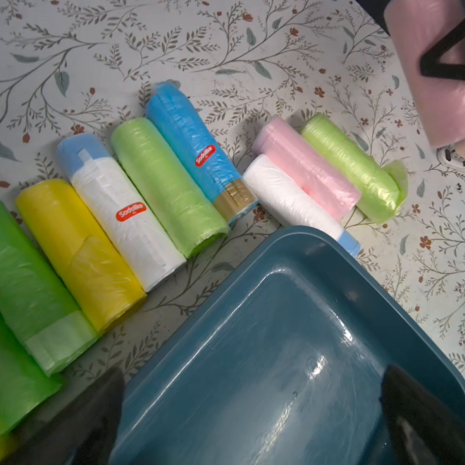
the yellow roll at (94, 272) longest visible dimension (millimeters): 127
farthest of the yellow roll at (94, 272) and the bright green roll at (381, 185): bright green roll
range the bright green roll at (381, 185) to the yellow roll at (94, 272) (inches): 12.0
